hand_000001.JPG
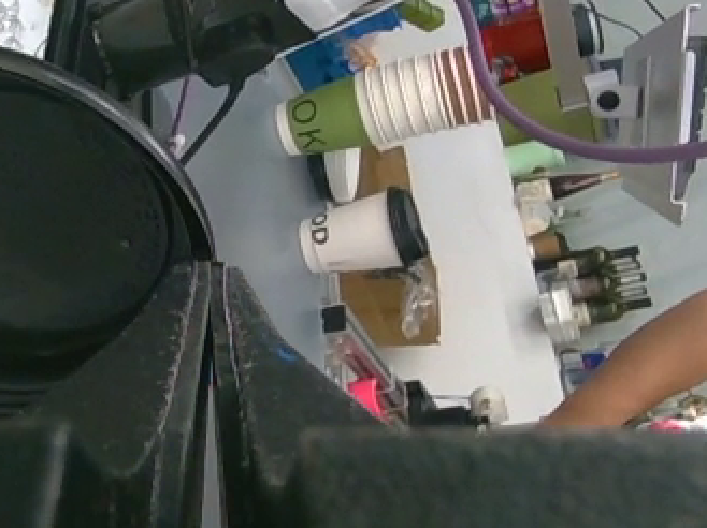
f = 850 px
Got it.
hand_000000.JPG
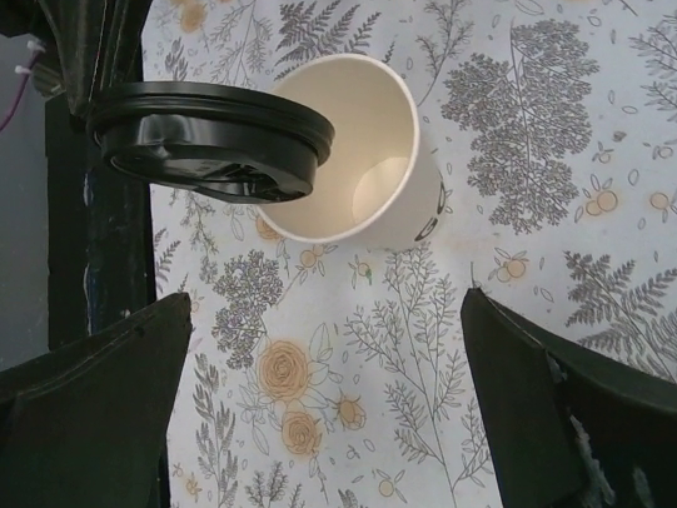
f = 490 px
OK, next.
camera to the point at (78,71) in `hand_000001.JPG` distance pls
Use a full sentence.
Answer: Relative to the camera, the point at (78,71) in `hand_000001.JPG` sits at a depth of 19.6 in.
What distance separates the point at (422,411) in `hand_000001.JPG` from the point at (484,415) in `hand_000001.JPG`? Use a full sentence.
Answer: The distance separating the point at (422,411) in `hand_000001.JPG` and the point at (484,415) in `hand_000001.JPG` is roughly 3.3 in.
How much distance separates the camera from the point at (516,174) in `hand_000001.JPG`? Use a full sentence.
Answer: The z-distance from the camera to the point at (516,174) in `hand_000001.JPG` is 113.7 in.
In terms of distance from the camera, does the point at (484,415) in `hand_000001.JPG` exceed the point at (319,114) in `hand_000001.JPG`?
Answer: yes
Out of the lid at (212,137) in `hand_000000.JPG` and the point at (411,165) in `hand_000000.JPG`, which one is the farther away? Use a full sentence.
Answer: Between the lid at (212,137) in `hand_000000.JPG` and the point at (411,165) in `hand_000000.JPG`, the object deeper in the scene is the point at (411,165) in `hand_000000.JPG`.
